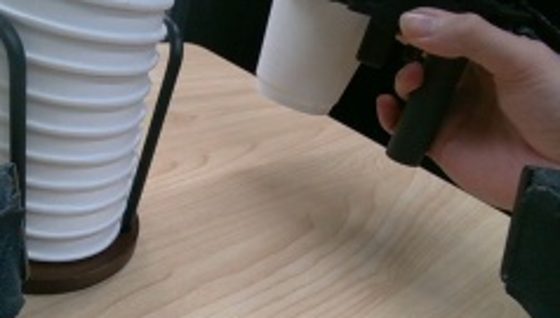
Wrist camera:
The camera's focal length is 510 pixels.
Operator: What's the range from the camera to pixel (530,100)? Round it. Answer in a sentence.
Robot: The camera is separated from pixel (530,100) by 28cm.
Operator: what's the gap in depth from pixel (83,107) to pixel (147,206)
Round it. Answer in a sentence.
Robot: Subtracting the depth of pixel (83,107) from that of pixel (147,206) gives 12cm.
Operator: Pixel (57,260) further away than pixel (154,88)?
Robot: No
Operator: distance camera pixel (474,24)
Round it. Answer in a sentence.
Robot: The distance from the camera to pixel (474,24) is 28cm.
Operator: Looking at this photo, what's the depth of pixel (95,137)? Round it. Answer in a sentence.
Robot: Relative to the camera, pixel (95,137) sits at a depth of 22cm.
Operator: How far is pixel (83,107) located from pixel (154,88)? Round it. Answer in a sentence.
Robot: The distance of pixel (83,107) from pixel (154,88) is about 31cm.
